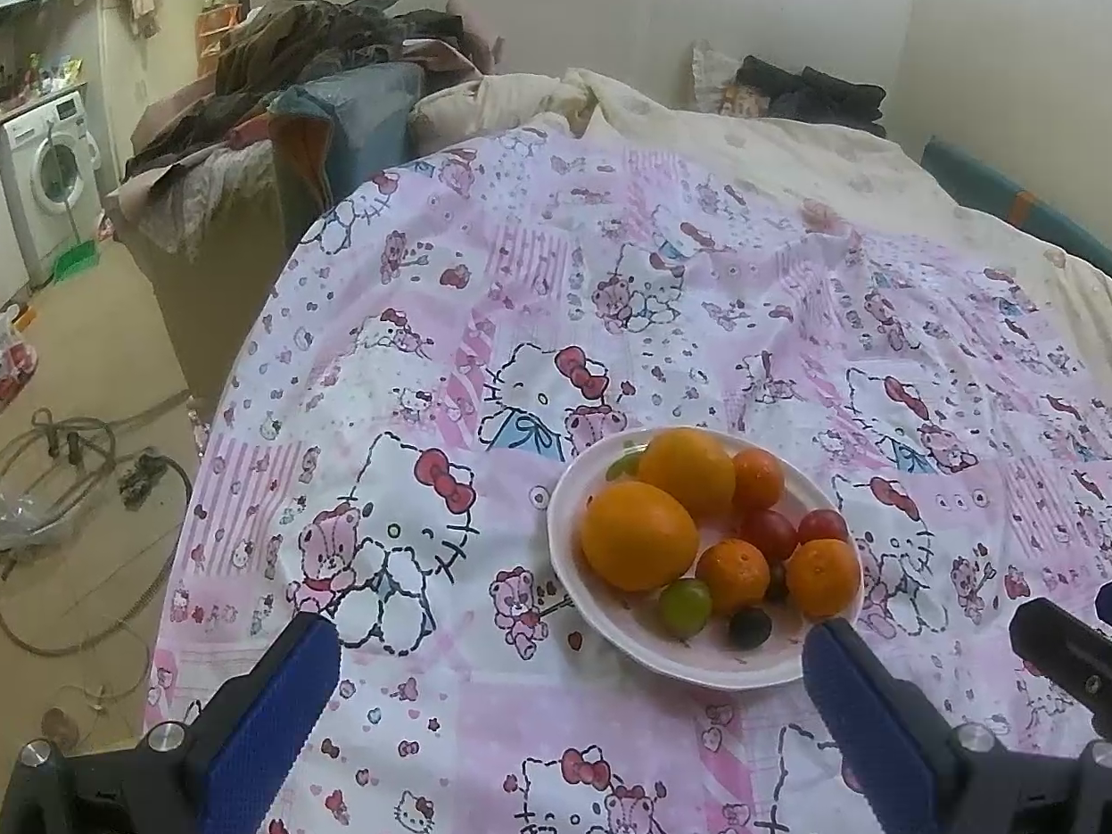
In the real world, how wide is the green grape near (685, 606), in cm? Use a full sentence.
Side to side, the width of the green grape near (685, 606) is about 3.0 cm.
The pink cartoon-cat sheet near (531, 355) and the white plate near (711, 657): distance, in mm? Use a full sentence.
From the pink cartoon-cat sheet near (531, 355) to the white plate near (711, 657) it is 270 mm.
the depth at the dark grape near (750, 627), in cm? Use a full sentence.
Along the camera's viewing axis, the dark grape near (750, 627) is 27.9 cm out.
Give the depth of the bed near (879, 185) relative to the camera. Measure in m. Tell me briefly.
The bed near (879, 185) is at a depth of 0.994 m.
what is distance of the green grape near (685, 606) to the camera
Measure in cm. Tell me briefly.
The green grape near (685, 606) sits 27.9 cm from the camera.
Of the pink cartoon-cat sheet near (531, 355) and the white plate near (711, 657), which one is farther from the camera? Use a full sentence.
Of the white plate near (711, 657) and the pink cartoon-cat sheet near (531, 355), the one farther from the camera is the pink cartoon-cat sheet.
